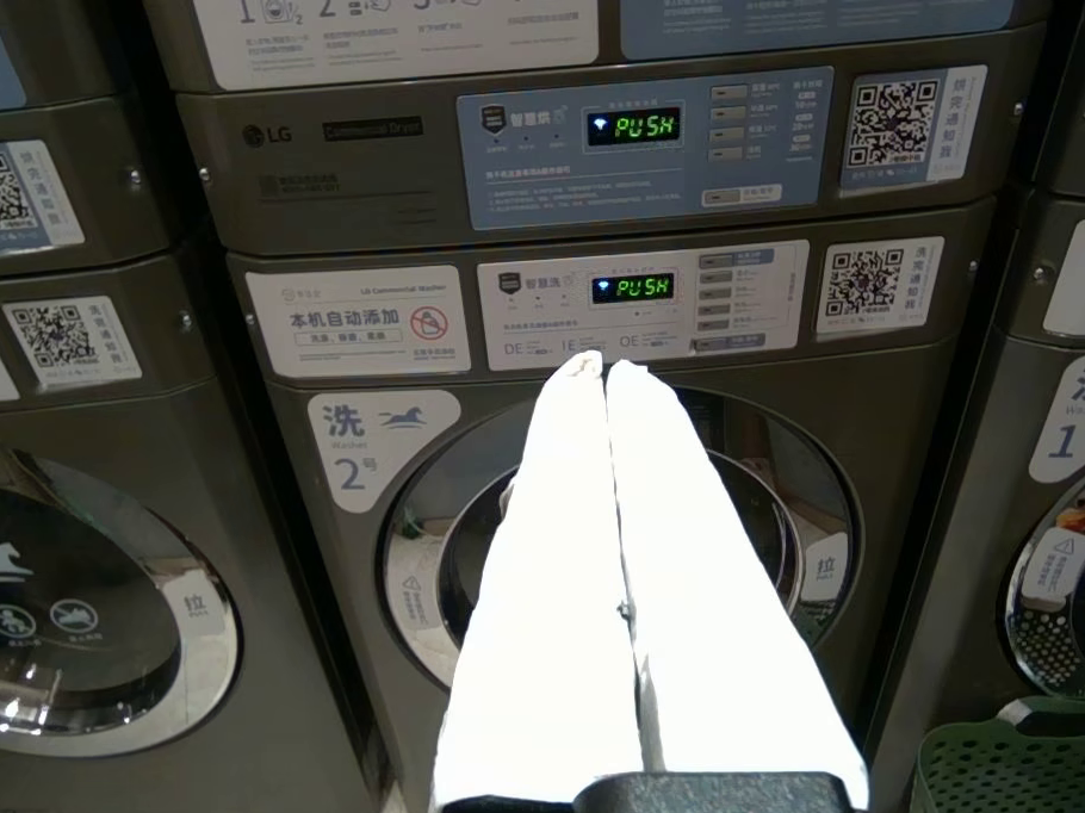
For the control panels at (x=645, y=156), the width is 103 millimeters.
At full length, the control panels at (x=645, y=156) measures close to 282 millimeters.
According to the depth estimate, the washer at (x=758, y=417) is 771 millimeters from the camera.
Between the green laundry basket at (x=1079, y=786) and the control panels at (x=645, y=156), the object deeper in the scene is the green laundry basket.
